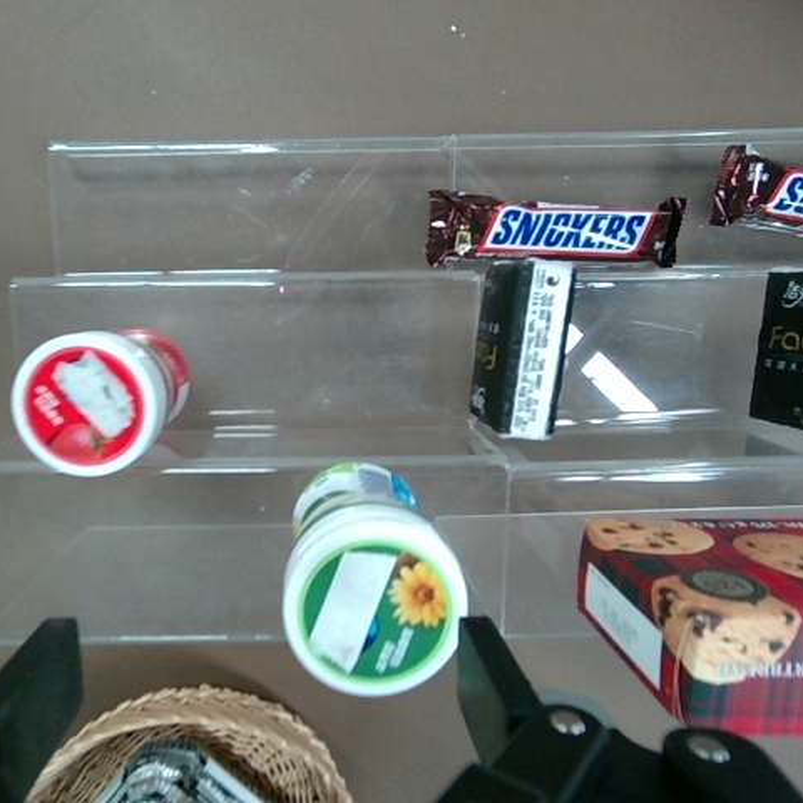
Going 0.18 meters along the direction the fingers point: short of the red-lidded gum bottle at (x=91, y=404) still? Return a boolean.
False
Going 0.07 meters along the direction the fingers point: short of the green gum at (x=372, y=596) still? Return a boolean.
False
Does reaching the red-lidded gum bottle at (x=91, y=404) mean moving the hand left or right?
Left, I think.
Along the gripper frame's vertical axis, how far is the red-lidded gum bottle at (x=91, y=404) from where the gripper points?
Shift 0.041 meters up.
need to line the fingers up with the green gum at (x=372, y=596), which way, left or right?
I'd say right.
